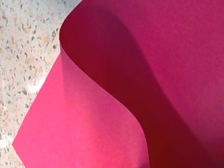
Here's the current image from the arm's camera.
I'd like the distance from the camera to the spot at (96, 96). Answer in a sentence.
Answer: Relative to the camera, the spot at (96, 96) sits at a depth of 11.9 centimetres.
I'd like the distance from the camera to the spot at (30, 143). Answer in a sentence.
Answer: Relative to the camera, the spot at (30, 143) sits at a depth of 16.0 centimetres.
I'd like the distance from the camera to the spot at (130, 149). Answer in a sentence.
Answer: Relative to the camera, the spot at (130, 149) sits at a depth of 10.8 centimetres.
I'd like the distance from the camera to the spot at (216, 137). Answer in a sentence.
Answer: Relative to the camera, the spot at (216, 137) sits at a depth of 8.4 centimetres.
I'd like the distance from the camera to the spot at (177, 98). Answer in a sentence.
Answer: Relative to the camera, the spot at (177, 98) sits at a depth of 9.3 centimetres.
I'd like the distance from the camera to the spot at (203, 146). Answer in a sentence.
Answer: Relative to the camera, the spot at (203, 146) sits at a depth of 8.7 centimetres.
